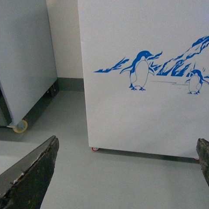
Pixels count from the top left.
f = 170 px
**Question:** Depth reading at pixel 15,187? I need it in inches. Digits only.
**Answer:** 2.5

**Question:** need distance pixel 136,49 to pixel 116,67
I need it in inches. Digits only.
**Answer:** 2.9

**Question:** camera to pixel 158,59 distance pls
I need it in inches. Digits only.
**Answer:** 18.7

**Question:** Which would the camera see as farther away: pixel 116,67 or pixel 201,147?
**Answer:** pixel 116,67

**Question:** Please tell me the depth of pixel 19,191 as seen from the camera. I need it in inches. Digits only.
**Answer:** 2.6

**Question:** How far back from the lens is pixel 136,49? I need it in inches. Digits only.
**Answer:** 18.7

**Question:** I'd like to know the distance between pixel 204,35 and pixel 201,147. I need it in inches. Digits only.
**Answer:** 17.2

